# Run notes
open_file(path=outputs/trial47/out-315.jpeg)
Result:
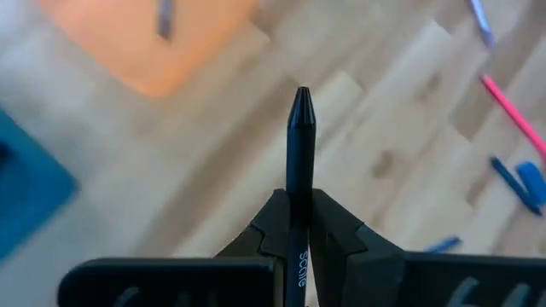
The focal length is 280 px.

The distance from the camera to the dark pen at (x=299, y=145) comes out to 93 mm.
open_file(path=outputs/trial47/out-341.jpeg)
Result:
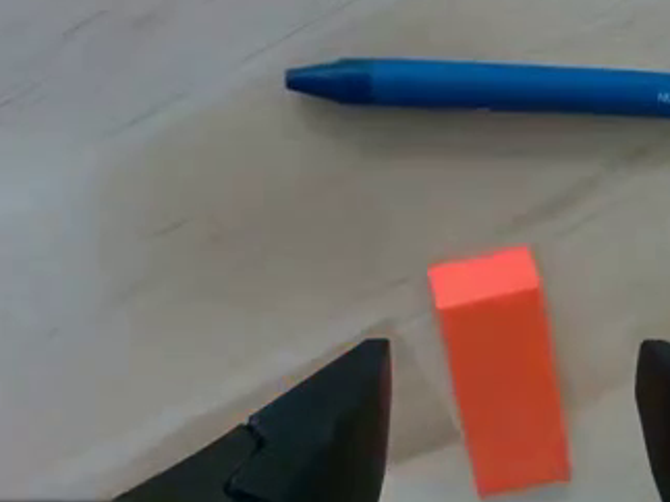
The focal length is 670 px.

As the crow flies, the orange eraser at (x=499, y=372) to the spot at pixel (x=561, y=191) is 38 mm.
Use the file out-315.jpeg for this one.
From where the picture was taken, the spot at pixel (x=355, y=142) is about 315 mm away.
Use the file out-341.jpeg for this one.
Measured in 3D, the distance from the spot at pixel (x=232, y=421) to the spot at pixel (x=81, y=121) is 63 mm.
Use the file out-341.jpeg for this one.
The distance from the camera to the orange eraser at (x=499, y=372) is 130 mm.
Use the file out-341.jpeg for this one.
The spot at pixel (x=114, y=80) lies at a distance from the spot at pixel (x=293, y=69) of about 30 mm.
